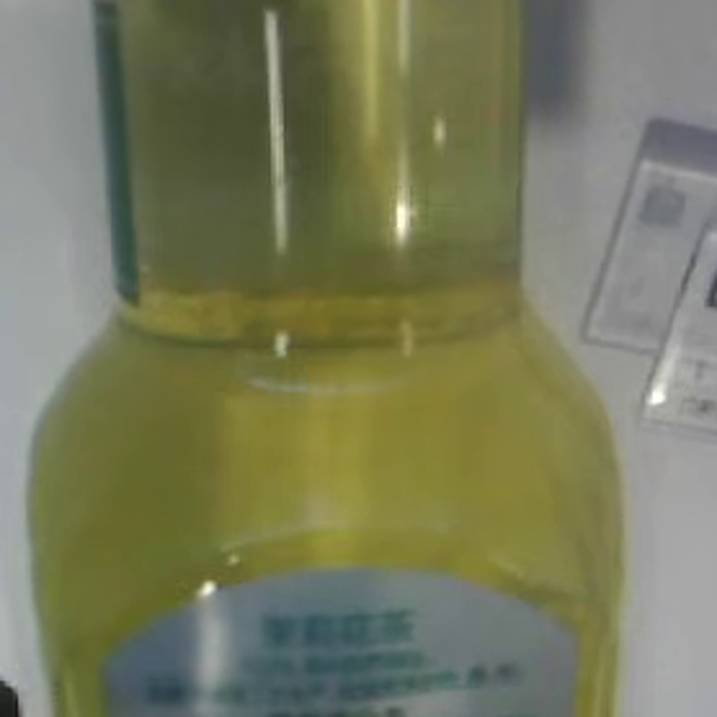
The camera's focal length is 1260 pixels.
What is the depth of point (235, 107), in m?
0.104
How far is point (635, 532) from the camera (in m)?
0.181
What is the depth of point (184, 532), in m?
0.113
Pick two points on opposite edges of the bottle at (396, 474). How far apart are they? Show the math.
Physical size ≈ 8.0 cm
Edges: (32, 474), (617, 474)
Apparent size = 617 − 32 = 585 px
